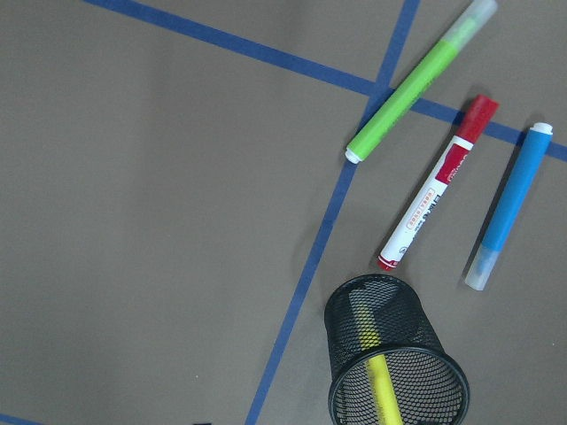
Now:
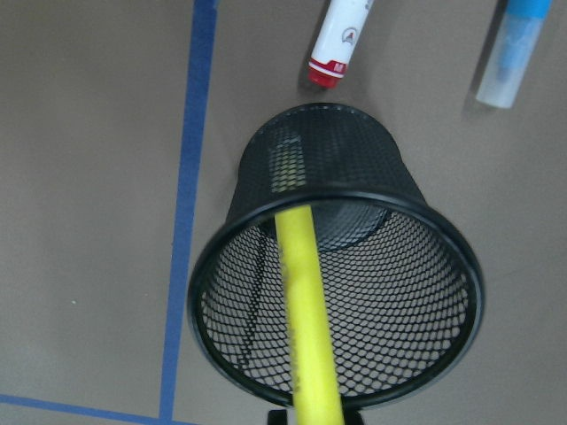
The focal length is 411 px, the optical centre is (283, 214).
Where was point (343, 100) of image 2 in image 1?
[392, 274]
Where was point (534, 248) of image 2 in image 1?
[496, 364]
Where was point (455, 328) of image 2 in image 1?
[455, 411]
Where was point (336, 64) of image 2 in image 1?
[394, 262]
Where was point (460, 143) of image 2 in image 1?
[454, 302]
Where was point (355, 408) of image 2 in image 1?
out of view
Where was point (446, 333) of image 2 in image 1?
[449, 413]
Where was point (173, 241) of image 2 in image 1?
[276, 341]
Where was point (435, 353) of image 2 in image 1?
[442, 424]
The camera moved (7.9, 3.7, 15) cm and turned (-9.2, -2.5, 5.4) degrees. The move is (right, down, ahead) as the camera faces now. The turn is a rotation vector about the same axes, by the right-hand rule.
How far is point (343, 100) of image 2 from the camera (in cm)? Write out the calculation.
Match in image 1: (392, 274)
Lens distortion: small
With the camera's turn undone = (392, 274) rotated by (9.2, 2.5, -5.4) degrees = (413, 197)
Disparity in y = 197 - 100 = 97 px
Pixels from centre = 197 - 214 = -17 px
Depth = (focal length · move down - pixels from centre · move ahead) / disparity = (411 · 3.7 - (-17) · 15) / 97 = (1520.7 - (-255)) / 97 = 1775.7 / 97 = 18.3 cm
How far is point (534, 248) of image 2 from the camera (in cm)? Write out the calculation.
Match in image 1: (496, 364)
Lens distortion: small
With the camera's turn undone = (496, 364) rotated by (9.2, 2.5, -5.4) degrees = (520, 275)
Disparity in y = 275 - 248 = 27 px
Pixels from centre = 275 - 214 = 61 px
Depth = (focal length · move down - pixels from centre · move ahead) / disparity = (411 · 3.7 - 61 · 15) / 27 = (1520.7 - 915) / 27 = 605.7 / 27 = 22.4 cm
